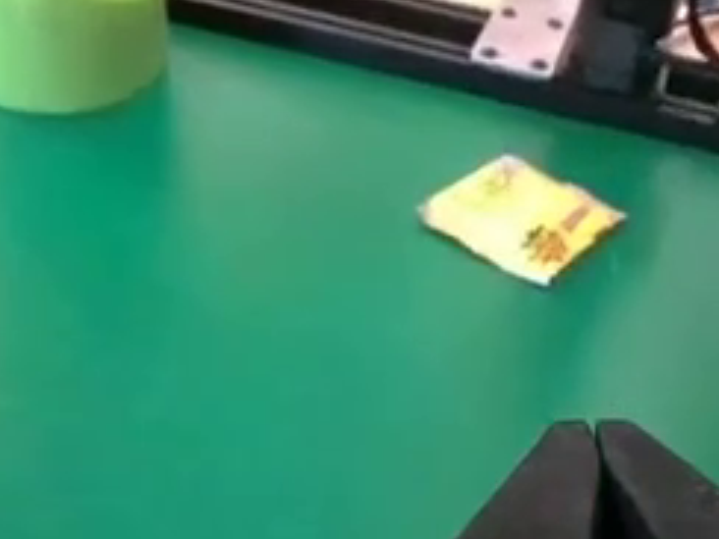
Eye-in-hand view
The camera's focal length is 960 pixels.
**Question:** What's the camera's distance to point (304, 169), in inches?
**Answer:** 20.1in.

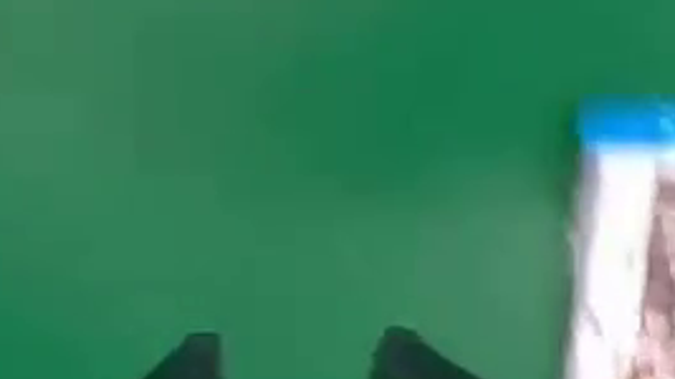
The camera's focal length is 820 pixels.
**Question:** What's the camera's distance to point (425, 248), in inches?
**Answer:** 8.3in.

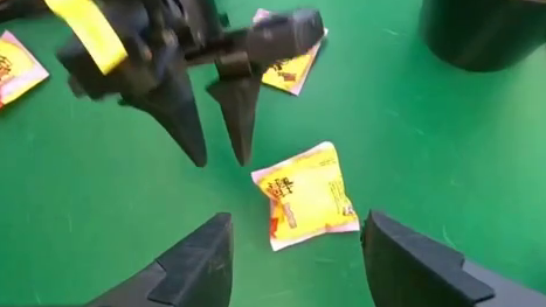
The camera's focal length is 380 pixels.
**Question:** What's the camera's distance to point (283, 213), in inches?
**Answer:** 13.2in.

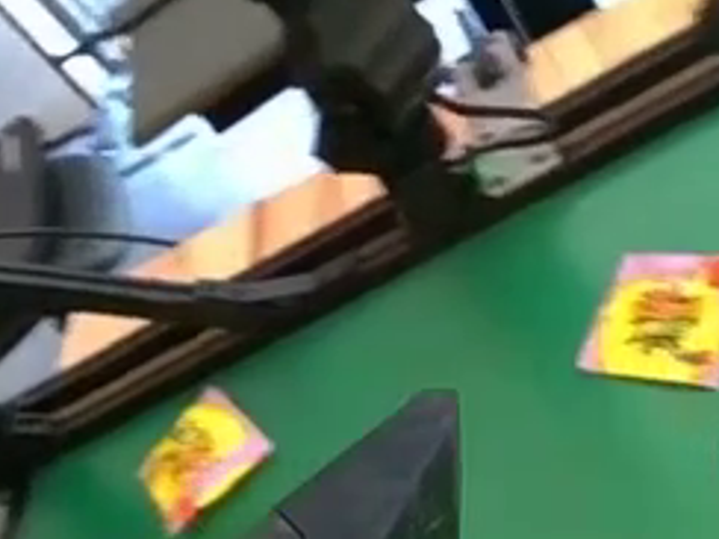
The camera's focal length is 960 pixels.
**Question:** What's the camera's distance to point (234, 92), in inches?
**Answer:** 36.4in.

